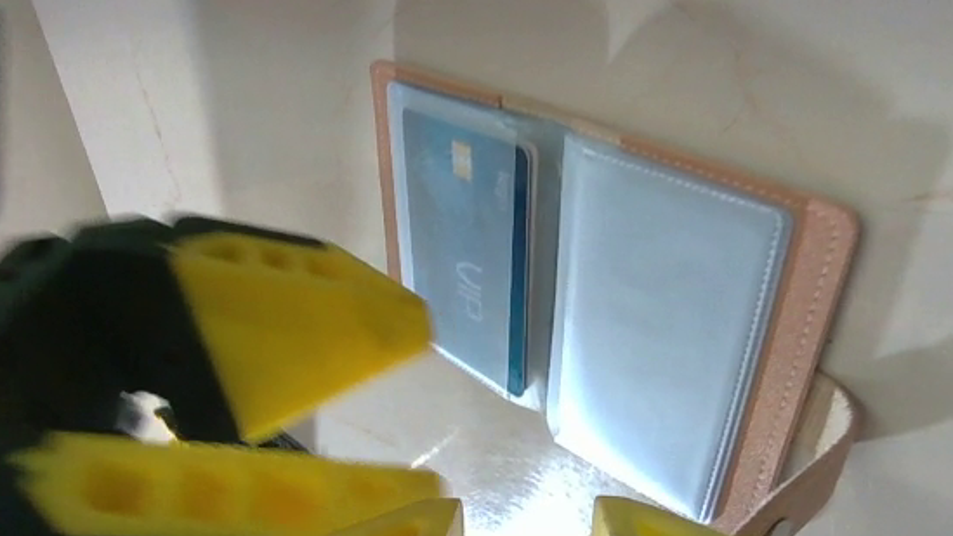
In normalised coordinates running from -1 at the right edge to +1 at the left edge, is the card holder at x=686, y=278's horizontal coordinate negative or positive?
Negative.
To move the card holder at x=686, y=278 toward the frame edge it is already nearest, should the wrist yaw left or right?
Left.
